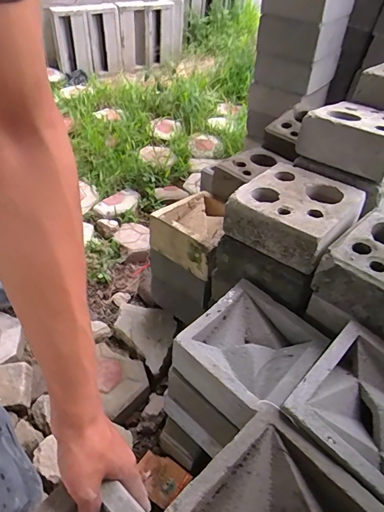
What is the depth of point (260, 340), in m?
0.637
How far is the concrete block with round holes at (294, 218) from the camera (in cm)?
74.5
